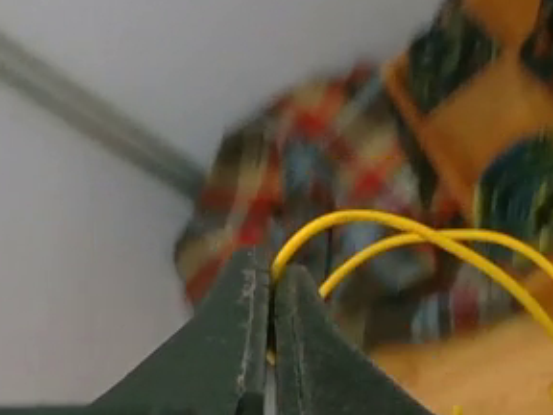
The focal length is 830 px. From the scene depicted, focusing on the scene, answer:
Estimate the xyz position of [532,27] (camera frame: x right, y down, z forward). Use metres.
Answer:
(0.175, -0.123, 0.562)

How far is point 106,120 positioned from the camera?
2.446 feet

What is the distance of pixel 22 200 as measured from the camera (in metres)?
0.639

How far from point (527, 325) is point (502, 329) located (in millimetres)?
18

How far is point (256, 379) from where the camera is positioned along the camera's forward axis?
0.090 meters

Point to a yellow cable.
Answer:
[352,214]

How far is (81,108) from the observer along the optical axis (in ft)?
2.390

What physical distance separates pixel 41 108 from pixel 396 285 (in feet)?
1.120

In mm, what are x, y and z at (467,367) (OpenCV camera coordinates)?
(130, 109, 572)

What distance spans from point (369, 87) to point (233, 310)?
0.610 metres

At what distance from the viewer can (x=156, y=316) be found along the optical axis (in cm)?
68.3

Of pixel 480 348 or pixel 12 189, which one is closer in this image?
pixel 480 348

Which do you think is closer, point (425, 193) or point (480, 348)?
point (480, 348)

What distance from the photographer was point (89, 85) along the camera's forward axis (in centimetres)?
73.4

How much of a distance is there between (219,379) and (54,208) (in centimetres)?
59.8

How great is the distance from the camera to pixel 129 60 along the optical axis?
720 mm

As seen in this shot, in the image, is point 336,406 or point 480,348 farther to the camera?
point 480,348

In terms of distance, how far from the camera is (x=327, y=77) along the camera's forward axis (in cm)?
75.0
